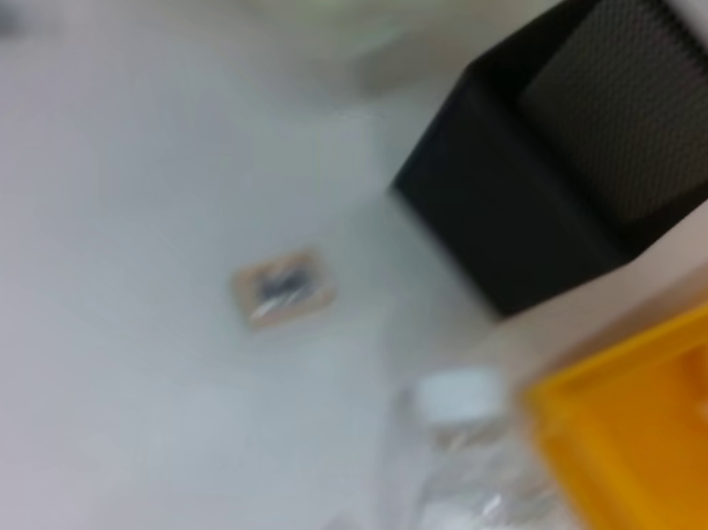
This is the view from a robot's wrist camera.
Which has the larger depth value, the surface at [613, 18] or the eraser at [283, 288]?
the eraser at [283, 288]
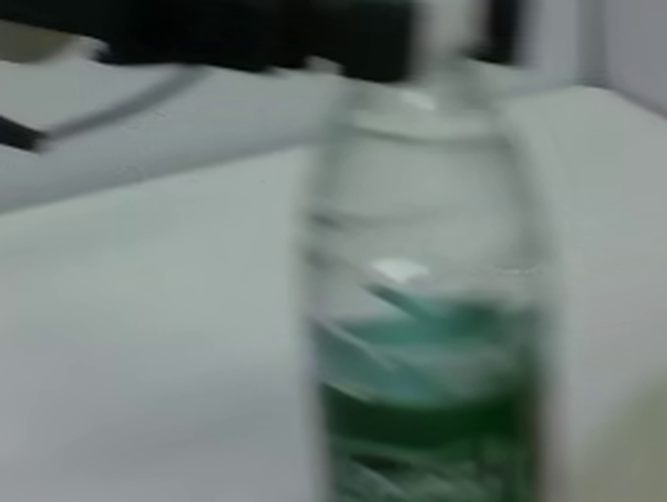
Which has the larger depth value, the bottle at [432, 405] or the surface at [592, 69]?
the surface at [592, 69]
